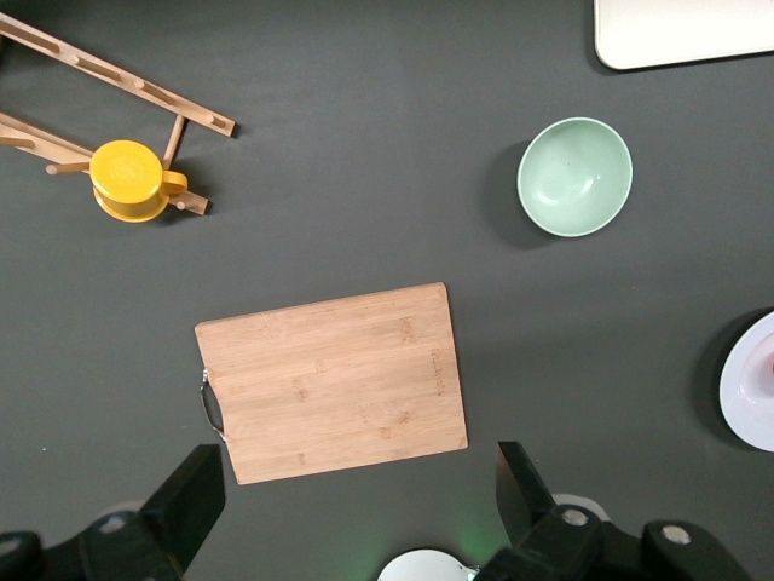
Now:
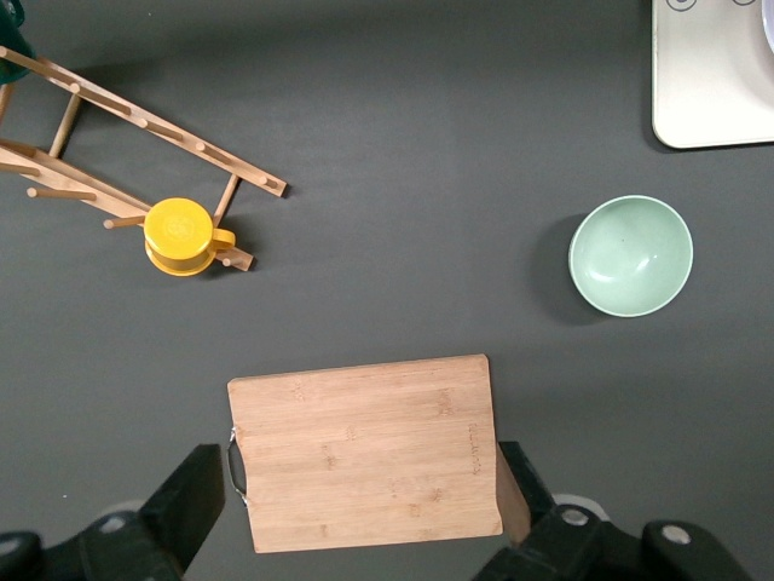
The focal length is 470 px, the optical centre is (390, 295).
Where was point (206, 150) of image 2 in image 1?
[145, 88]
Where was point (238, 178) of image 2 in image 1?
[184, 119]
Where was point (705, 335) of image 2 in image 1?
[646, 251]
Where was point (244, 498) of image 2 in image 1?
[222, 435]
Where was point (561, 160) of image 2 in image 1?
[508, 86]
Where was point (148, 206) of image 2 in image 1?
[91, 152]
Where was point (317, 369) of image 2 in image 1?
[282, 308]
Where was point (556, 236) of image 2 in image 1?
[506, 163]
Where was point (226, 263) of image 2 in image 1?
[181, 206]
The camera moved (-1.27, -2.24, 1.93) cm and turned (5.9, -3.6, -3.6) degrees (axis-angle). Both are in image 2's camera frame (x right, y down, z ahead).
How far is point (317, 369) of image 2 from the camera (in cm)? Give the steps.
In image 1: (282, 308)
Lens distortion: small
With the camera's turn undone = (282, 308) rotated by (-5.9, 3.6, 3.6) degrees = (310, 350)
Disparity in y = 350 - 369 = -19 px
Pixels from centre = 350 - 295 = 55 px
Depth = (focal length * move down - pixels from centre * move ahead) / disparity = (470 * (-2.24) - 55 * 1.93) / (-19) = (-1052.8 - 106.15) / (-19) = -1158.95 / (-19) = 61.0 cm
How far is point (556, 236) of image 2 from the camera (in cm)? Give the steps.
In image 1: (506, 163)
Lens distortion: small
With the camera's turn undone = (506, 163) rotated by (-5.9, 3.6, 3.6) degrees = (541, 220)
Disparity in y = 220 - 236 = -16 px
Pixels from centre = 220 - 295 = -75 px
Depth = (focal length * move down - pixels from centre * move ahead) / disparity = (470 * (-2.24) - (-75) * 1.93) / (-16) = (-1052.8 - (-144.75)) / (-16) = -908.05 / (-16) = 56.8 cm
